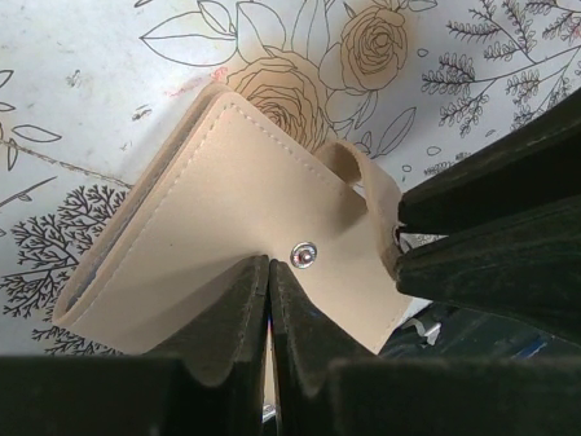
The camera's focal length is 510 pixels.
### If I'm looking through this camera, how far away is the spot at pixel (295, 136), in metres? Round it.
0.16 metres.

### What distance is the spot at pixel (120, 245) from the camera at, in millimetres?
125 millimetres.

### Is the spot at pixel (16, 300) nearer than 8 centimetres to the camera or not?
No.

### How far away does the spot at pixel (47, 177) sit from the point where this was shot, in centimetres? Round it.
12 centimetres.

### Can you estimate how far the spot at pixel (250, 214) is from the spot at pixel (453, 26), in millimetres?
98 millimetres.

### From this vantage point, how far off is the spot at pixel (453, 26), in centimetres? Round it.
17 centimetres.

